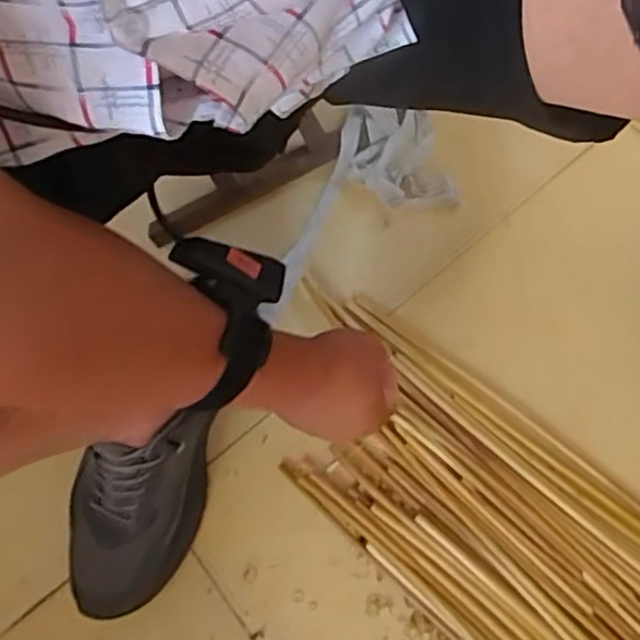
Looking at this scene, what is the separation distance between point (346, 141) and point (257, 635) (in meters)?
0.461

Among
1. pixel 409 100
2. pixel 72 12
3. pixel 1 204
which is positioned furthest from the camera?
pixel 409 100

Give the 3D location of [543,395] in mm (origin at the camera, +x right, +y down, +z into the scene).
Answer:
(216, 70, 643)

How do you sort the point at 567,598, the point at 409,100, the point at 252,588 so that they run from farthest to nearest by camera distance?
1. the point at 252,588
2. the point at 567,598
3. the point at 409,100

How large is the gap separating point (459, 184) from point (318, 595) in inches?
15.79

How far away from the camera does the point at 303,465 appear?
68.6 cm

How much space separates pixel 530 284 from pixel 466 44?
351 millimetres

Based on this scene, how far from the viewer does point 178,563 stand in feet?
2.316

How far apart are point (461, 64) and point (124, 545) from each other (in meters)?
0.504

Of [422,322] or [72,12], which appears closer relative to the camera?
[72,12]

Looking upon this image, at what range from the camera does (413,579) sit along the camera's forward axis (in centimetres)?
64.6

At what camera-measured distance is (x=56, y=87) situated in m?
0.293

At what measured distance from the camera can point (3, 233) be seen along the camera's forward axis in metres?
0.317

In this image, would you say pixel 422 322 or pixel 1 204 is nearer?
pixel 1 204

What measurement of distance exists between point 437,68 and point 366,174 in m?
0.309

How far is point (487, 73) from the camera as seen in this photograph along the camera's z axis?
0.353m

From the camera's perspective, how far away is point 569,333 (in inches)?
25.39

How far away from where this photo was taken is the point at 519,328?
25.77 inches

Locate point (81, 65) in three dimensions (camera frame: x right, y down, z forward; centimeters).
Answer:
(-9.0, -10.2, 28.4)

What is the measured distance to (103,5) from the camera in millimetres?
253

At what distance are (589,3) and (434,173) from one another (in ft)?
1.400

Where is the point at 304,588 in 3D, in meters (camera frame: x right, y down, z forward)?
(-0.003, 0.236, 0.685)

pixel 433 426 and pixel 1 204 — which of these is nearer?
pixel 1 204
